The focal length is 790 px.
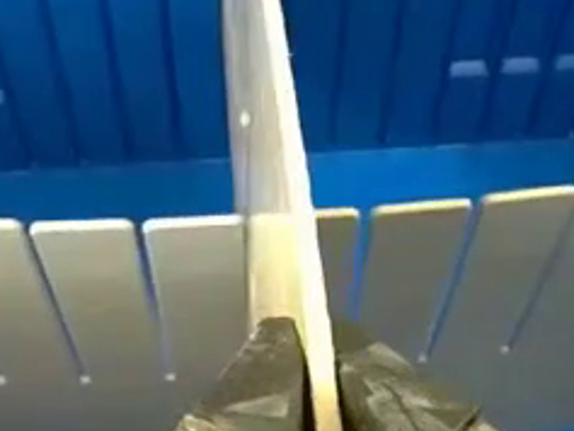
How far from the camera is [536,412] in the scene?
0.838 ft

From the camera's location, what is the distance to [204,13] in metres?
0.297

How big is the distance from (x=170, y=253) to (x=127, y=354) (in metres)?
0.044

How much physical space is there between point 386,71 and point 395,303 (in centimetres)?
15.3

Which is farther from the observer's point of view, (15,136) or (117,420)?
(15,136)

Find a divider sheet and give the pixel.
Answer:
(257,165)

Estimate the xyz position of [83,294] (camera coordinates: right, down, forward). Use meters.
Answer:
(-0.049, 0.019, 0.184)

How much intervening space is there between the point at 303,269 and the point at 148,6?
21.8 centimetres

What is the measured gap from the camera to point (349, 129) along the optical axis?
1.141ft

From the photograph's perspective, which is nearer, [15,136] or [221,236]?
[221,236]

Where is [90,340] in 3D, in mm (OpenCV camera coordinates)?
(-50, 32, 198)

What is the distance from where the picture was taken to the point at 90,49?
0.305m

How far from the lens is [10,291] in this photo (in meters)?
0.182

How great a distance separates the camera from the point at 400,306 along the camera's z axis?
0.202m

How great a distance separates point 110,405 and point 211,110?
0.146 meters

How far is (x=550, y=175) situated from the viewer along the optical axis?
0.346 metres

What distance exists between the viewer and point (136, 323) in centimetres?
19.4
